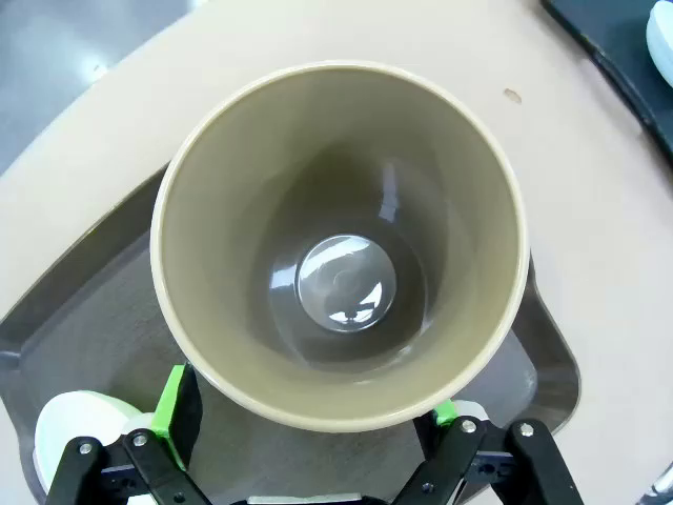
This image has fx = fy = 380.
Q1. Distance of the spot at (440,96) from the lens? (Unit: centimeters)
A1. 8.6 cm

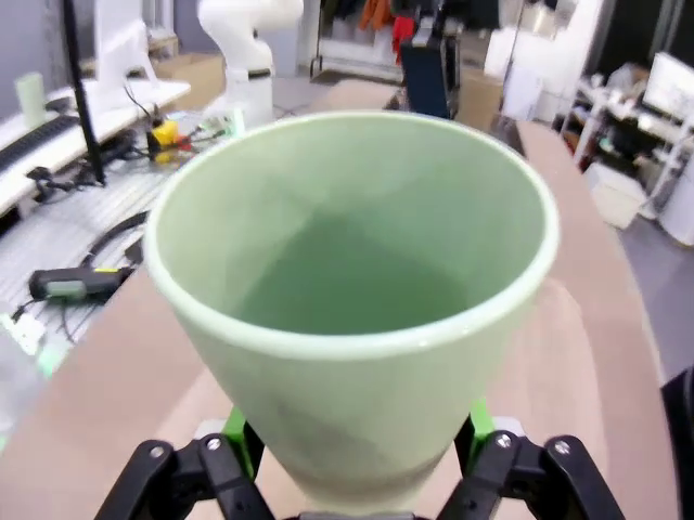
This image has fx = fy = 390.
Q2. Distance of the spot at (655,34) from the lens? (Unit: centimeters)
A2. 251.1 cm

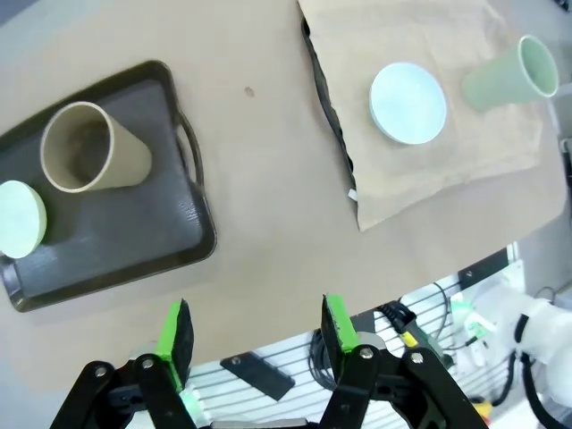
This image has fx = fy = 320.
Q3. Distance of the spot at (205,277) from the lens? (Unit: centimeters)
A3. 44.6 cm

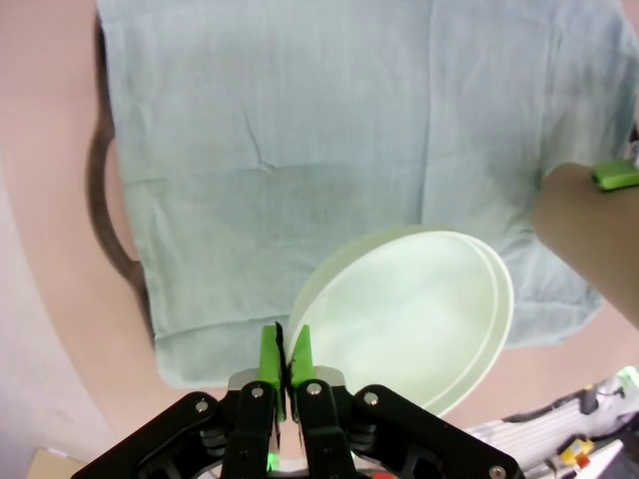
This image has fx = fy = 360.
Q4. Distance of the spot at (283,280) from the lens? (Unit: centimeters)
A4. 25.5 cm

